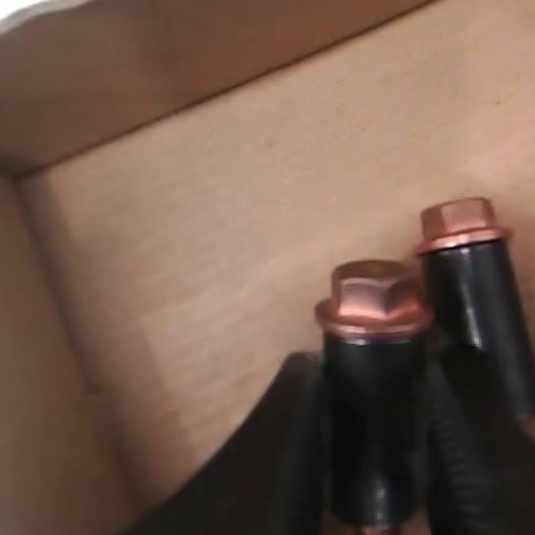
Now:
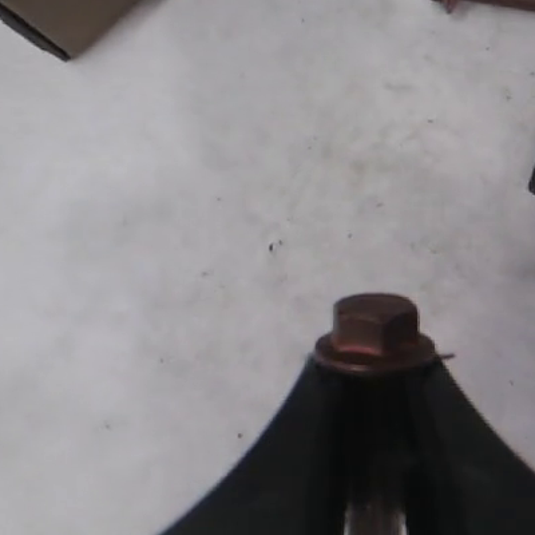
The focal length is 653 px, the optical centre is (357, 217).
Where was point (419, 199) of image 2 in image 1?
out of view
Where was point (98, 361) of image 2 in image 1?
out of view
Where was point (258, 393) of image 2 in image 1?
out of view
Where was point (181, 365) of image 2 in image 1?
out of view
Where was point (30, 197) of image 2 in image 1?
out of view
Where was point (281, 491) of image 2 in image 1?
on the gripper
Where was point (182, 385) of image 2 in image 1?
out of view
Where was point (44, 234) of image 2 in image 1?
out of view
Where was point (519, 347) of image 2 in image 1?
out of view
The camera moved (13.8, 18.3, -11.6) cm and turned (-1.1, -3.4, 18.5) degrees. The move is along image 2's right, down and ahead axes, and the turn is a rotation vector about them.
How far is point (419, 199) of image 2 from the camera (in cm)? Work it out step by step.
Same point in image 1: out of view, so can't triangulate
Depth: about 23.0 cm
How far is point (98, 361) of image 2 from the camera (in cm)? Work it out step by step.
Same point in image 1: out of view, so can't triangulate
Depth: about 22.9 cm
